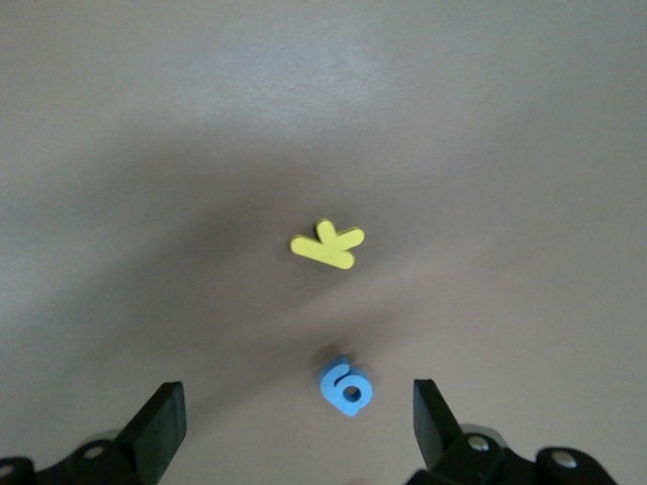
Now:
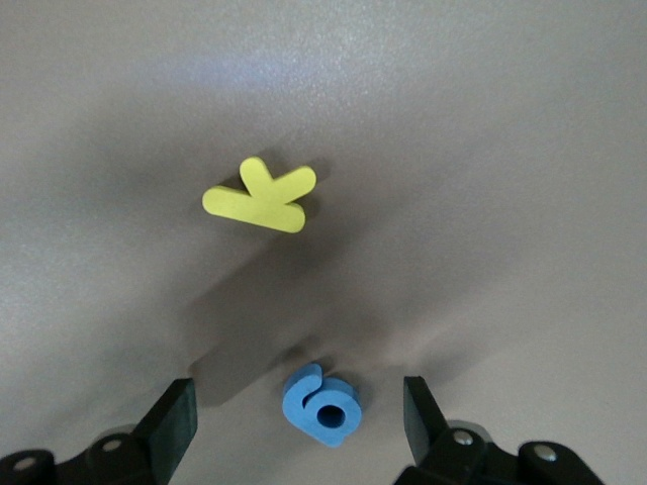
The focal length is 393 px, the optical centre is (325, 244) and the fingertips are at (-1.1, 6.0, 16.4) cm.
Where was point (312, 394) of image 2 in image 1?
[341, 377]
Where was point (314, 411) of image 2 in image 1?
[341, 390]
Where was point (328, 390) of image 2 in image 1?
[352, 375]
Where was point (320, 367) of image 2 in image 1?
[347, 359]
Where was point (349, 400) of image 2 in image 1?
[365, 383]
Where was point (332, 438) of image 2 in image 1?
[350, 409]
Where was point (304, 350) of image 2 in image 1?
[338, 347]
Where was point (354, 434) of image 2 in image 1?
[366, 408]
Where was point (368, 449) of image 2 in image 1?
[372, 419]
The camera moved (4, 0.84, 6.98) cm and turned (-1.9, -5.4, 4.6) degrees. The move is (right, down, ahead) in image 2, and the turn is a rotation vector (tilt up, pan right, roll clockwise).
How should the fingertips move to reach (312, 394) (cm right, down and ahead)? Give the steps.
Match in image 1: (341, 377)
Lens distortion: small
Without the rotation = (341, 377) rotated by (1.9, 5.4, -4.6) degrees = (388, 361)
Parallax in x = 388 - 312 = 76 px
Pixels from centre = 388 - 325 = 63 px
Depth = (focal length * move right - pixels from centre * move ahead) / parallax = (393 * 4 - 63 * 6.98) / 76 = (1572 - 439.74) / 76 = 1132.26 / 76 = 14.9 cm
Right of the camera = (x - centre x) * depth / focal length = (312 - 325) * 14.9 / 393 = -0.5 cm
Down from the camera = (y - centre y) * depth / focal length = (394 - 244) * 14.9 / 393 = 5.7 cm
Offset = (right, down, depth) - fingertips = (-0.5, 5.7, 14.9) - (-1.1, 6.0, 16.4) = (0.6, -0.3, -1.5) cm
Between the fingers? yes
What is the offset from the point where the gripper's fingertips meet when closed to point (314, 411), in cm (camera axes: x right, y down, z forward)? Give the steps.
Match in image 1: (341, 390)
Lens distortion: small
Without the rotation = (341, 390) rotated by (1.9, 5.4, -4.6) degrees = (389, 373)
Parallax in x = 389 - 314 = 75 px
Pixels from centre = 389 - 325 = 64 px
Depth = (focal length * move right - pixels from centre * move ahead) / parallax = (393 * 4 - 64 * 6.98) / 75 = (1572 - 446.72) / 75 = 1125.28 / 75 = 15.0 cm
Right of the camera = (x - centre x) * depth / focal length = (314 - 325) * 15.0 / 393 = -0.4 cm
Down from the camera = (y - centre y) * depth / focal length = (411 - 244) * 15.0 / 393 = 6.4 cm
Offset = (right, down, depth) - fingertips = (-0.4, 6.4, 15.0) - (-1.1, 6.0, 16.4) = (0.7, 0.4, -1.4) cm
Between the fingers? yes
